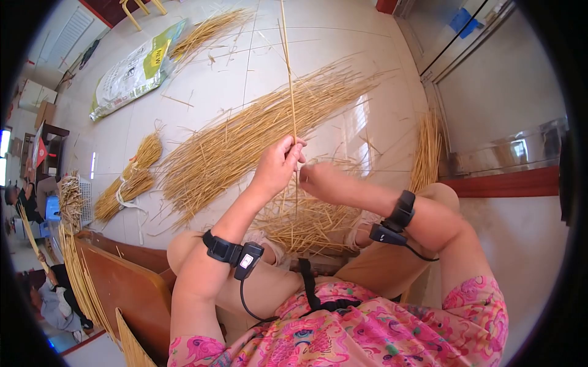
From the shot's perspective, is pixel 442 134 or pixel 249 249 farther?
pixel 442 134

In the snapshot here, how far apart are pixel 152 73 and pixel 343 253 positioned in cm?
134.8

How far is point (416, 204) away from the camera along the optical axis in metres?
0.254

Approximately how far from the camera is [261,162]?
31.2cm

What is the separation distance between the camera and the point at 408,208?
254mm

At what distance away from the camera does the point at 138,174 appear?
692 mm

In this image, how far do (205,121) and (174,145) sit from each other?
195 mm

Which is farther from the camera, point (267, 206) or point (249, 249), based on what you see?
point (267, 206)

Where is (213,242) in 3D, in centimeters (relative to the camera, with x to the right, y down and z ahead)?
(-11.8, 10.2, 27.3)

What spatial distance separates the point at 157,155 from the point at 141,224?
14.97 inches

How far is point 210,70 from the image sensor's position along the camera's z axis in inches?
31.06

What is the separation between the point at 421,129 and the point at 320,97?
18.90 inches

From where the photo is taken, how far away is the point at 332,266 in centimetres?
51.8

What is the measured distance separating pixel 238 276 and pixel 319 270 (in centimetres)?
31.6

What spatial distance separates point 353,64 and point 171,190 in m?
1.014

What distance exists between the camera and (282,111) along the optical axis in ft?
2.353

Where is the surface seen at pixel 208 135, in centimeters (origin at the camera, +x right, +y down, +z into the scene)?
(-33.8, -18.3, 74.5)

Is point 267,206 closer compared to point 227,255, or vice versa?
point 227,255

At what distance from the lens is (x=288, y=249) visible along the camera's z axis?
673 millimetres

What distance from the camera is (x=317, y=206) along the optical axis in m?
0.681

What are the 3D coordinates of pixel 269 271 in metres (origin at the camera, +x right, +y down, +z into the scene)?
(-0.045, 0.229, 0.426)
